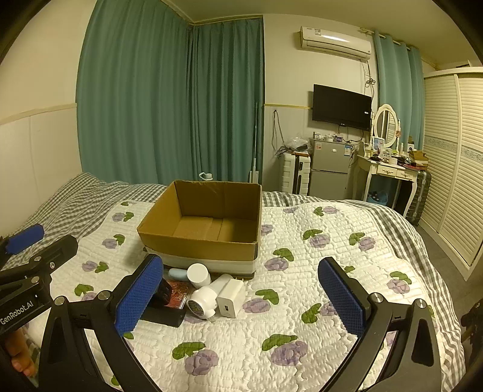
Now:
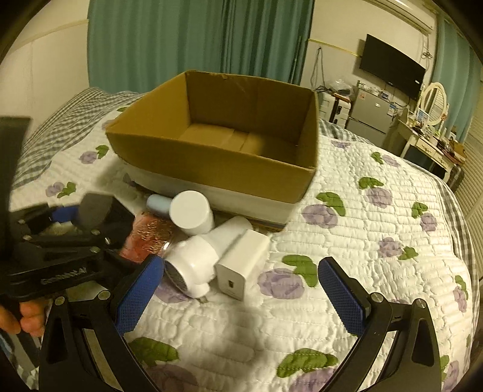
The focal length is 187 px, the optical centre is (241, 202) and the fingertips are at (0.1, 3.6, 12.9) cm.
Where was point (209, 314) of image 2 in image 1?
[217, 325]
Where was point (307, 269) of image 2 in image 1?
[271, 295]
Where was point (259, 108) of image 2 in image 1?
[226, 202]
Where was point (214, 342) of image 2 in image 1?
[223, 336]
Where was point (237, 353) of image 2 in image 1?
[236, 340]
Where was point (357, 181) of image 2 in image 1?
[302, 235]
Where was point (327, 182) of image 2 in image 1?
[280, 242]
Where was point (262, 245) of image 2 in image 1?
[240, 284]
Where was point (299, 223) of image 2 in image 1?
[263, 272]
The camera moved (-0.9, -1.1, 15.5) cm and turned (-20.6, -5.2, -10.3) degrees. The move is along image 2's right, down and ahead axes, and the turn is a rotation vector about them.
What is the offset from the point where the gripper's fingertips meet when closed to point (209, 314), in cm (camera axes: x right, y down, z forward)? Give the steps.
Same point in image 1: (217, 325)
Lens distortion: too large to triangulate
Depth by eye ≈ 13.5 cm
Right of the camera ≈ -2.7 cm
Down from the camera ≈ 9.4 cm
Offset = (right, down, depth) - fingertips = (-2.7, 9.4, 13.5) - (0.1, 3.6, 12.9) = (-2.8, 5.8, 0.6) cm
Would the fingertips close on that exact spot? no
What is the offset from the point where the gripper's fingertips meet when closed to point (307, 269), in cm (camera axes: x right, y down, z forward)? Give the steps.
Same point in image 1: (271, 295)
Lens distortion: too large to triangulate
Depth by eye ≈ 18.5 cm
Right of the camera ≈ 7.3 cm
Down from the camera ≈ 7.2 cm
Offset = (right, down, depth) - fingertips = (7.3, 7.2, 18.5) - (0.1, 3.6, 12.9) = (7.2, 3.6, 5.6) cm
Would the fingertips close on that exact spot? no
